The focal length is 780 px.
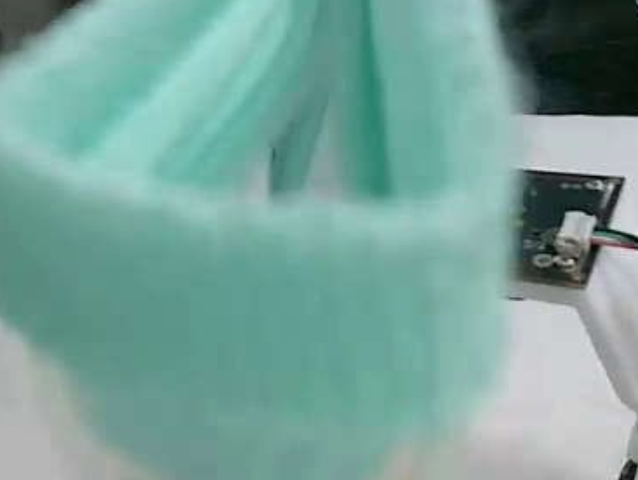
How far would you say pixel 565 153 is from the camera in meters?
0.458

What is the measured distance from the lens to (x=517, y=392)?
1.036 ft

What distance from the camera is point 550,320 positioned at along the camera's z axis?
34.9cm

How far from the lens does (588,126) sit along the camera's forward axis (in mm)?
485

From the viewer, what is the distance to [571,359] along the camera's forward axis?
0.332m

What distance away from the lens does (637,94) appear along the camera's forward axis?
2.337 ft

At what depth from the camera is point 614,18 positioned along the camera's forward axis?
668mm

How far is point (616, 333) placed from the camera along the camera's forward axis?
7.91 inches
